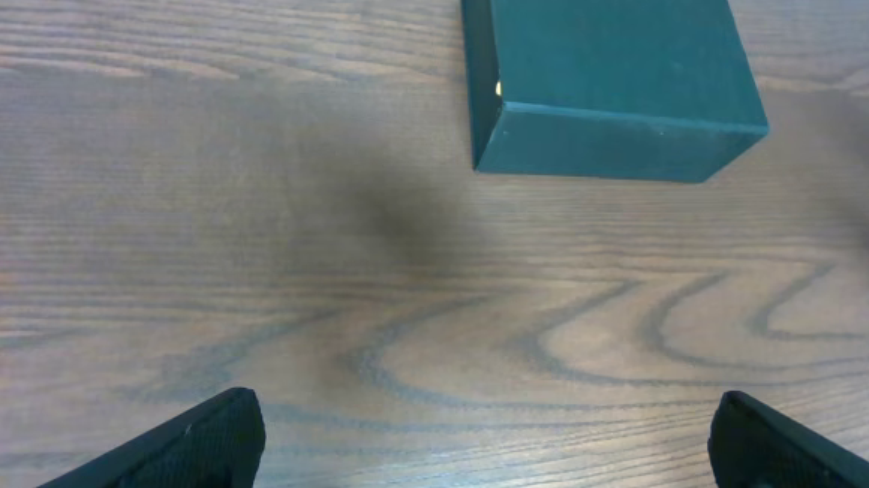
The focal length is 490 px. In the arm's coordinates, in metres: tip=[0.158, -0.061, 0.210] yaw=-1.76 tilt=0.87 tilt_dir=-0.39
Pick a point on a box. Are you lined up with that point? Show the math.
Box: at (615, 95)
Spot straight below the gripper: (396, 434)
Gap right in the picture ≈ 0.121 m
Gap up in the picture ≈ 0.207 m
Picture right, in the arm's axes = (cos(yaw), sin(yaw)) = (cos(-1.76), sin(-1.76)) = (-0.188, -0.982)
Picture up, in the arm's axes = (-sin(yaw), cos(yaw)) = (0.982, -0.188)
Move = gap right × picture right + gap up × picture up = 0.121 × (-0.188, -0.982) + 0.207 × (0.982, -0.188) = (0.181, -0.158) m
New position = tip + move = (0.158, -0.061) + (0.181, -0.158) = (0.339, -0.219) m
Length of the move = √(0.181² + (-0.158)²) = 0.240 m
Lined up (within 0.02 m)? 0.240 ≥ 0.02, so no
